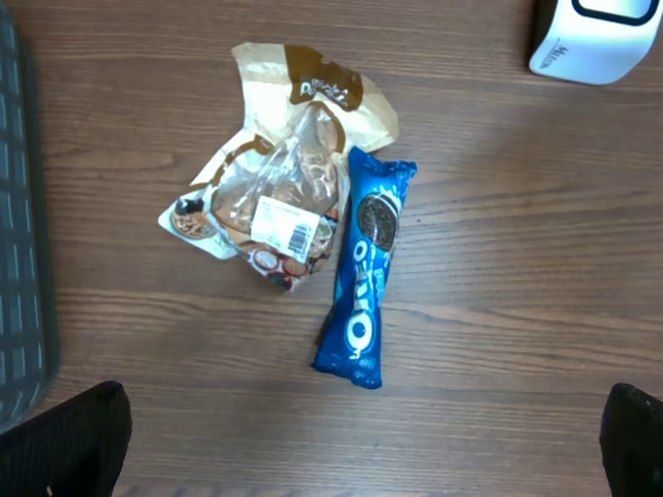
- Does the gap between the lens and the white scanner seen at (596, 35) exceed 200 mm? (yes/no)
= Yes.
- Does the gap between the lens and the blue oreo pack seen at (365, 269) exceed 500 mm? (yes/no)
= No.
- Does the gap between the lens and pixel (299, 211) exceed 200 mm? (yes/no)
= Yes.
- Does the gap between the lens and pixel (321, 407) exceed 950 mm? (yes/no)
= No.
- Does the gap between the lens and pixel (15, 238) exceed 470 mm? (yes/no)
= No.
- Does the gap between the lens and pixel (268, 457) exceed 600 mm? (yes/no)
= No.
